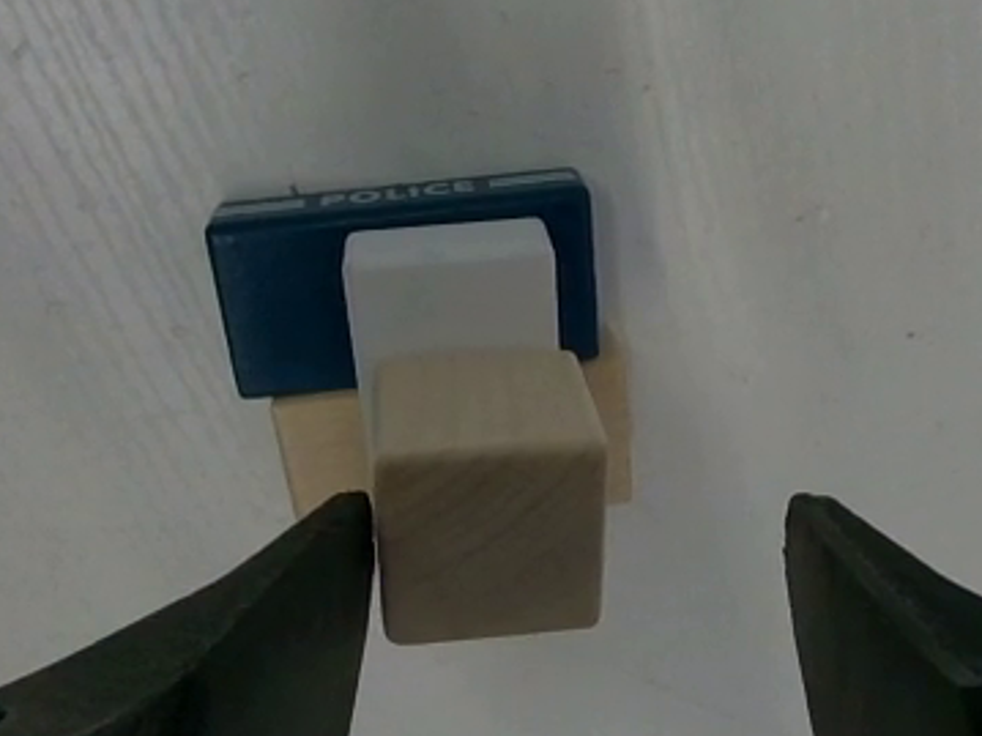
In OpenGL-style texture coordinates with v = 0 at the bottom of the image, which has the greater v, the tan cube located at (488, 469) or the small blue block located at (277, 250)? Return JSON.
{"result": "the small blue block"}

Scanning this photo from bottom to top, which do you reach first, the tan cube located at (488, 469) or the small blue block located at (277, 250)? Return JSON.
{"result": "the tan cube"}

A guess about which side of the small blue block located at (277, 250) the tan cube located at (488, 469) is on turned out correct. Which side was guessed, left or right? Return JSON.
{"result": "right"}

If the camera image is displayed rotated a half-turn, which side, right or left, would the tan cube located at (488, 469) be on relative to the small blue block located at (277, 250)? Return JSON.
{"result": "left"}

